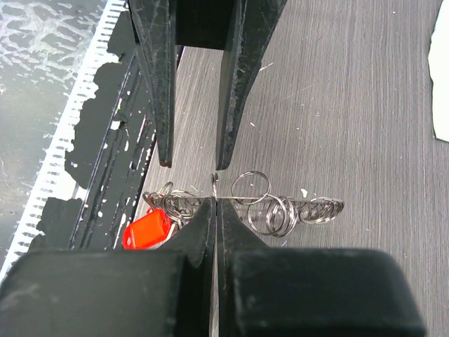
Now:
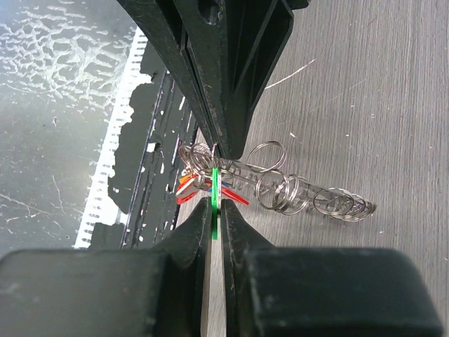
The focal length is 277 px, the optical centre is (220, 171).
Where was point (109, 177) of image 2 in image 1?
[67, 152]
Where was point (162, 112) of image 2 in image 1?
[129, 92]
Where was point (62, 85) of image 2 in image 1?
[12, 51]
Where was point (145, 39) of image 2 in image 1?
[114, 20]
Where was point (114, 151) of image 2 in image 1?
[73, 125]
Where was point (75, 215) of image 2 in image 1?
[23, 189]
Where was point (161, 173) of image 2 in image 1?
[125, 150]
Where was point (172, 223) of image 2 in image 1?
[134, 199]
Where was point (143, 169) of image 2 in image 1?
[106, 146]
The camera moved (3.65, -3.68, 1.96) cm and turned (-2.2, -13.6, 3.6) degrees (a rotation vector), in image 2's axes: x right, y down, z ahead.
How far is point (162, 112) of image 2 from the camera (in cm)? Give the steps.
Match in image 1: (129, 92)
Lens distortion: small
Without the rotation = (129, 92) rotated by (2.2, 13.6, -3.6) degrees = (192, 88)
Parallax in x = 192 − 162 = 30 px
Pixels from centre = 192 − 220 = -28 px
Depth = (focal length × move right − pixels from centre × move ahead) ÷ parallax = (277 × 3.65 − (-28) × 1.96) ÷ 30 = (1011.05 − (-54.88)) ÷ 30 = 1065.93 ÷ 30 = 35.5 cm
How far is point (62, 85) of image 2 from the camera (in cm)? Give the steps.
Match in image 1: (12, 51)
Lens distortion: small
Without the rotation = (12, 51) rotated by (2.2, 13.6, -3.6) degrees = (92, 65)
Parallax in x = 92 − 62 = 30 px
Pixels from centre = 92 − 220 = -128 px
Depth = (focal length × move right − pixels from centre × move ahead) ÷ parallax = (277 × 3.65 − (-128) × 1.96) ÷ 30 = (1011.05 − (-250.88)) ÷ 30 = 1261.93 ÷ 30 = 42.1 cm
